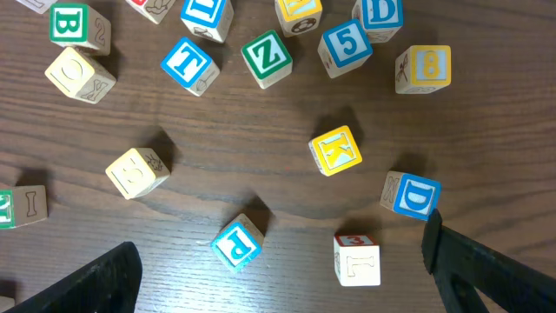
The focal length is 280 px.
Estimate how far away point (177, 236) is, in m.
0.246
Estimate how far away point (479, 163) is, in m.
0.241
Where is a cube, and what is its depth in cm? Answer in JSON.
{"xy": [137, 172], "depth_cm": 21.6}
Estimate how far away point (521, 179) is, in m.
0.240
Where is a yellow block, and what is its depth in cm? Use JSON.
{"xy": [334, 150], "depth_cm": 21.2}
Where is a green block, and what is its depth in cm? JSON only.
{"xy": [68, 13], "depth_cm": 21.7}
